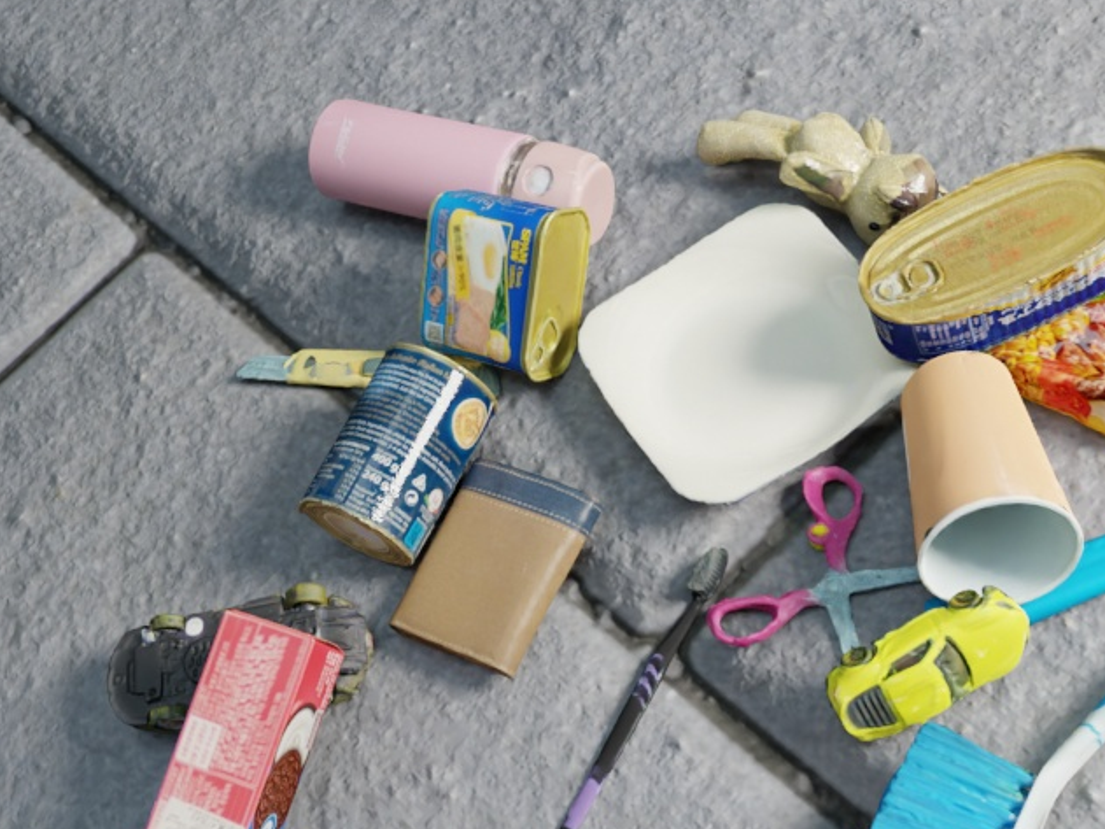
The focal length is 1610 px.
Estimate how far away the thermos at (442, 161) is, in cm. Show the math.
Opposite edges: (309, 144), (614, 203)
Real size across the view: about 19.8 cm
Size in pixels = sqrt((614 - 309)^2 + (203 - 144)^2) = 311 px
Depth = focal length * real size / size in pixels = 1610 * 19.8 / 311 = 102.5 cm
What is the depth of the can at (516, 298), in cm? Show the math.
Opposite edges: (508, 198), (508, 370)
Real size across the view: about 10.3 cm
Size in pixels = 370 - 198 = 172 px
Depth = focal length * real size / size in pixels = 1610 * 10.3 / 172 = 96.4 cm
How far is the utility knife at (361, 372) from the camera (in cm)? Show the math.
Opposite edges: (239, 367), (497, 375)
Real size across the view: about 16.3 cm
Size in pixels = sqrt((497 - 239)^2 + (375 - 367)^2) = 258 px
Depth = focal length * real size / size in pixels = 1610 * 16.3 / 258 = 101.7 cm
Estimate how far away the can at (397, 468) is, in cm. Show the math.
Opposite edges: (455, 359), (352, 548)
Real size across the view: about 12.6 cm
Size in pixels = sqrt((455 - 352)^2 + (548 - 359)^2) = 215 px
Depth = focal length * real size / size in pixels = 1610 * 12.6 / 215 = 94.4 cm
